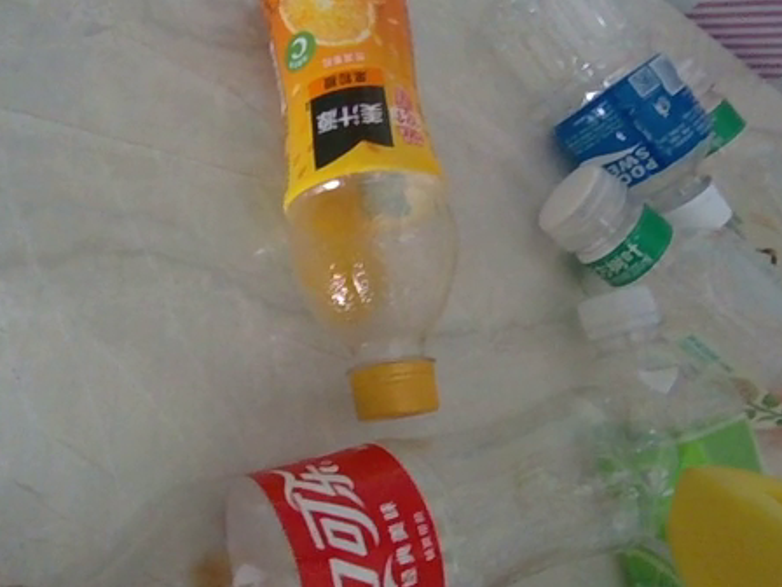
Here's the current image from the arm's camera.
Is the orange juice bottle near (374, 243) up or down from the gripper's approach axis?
Down.
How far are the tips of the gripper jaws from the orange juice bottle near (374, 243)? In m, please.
0.15 m.
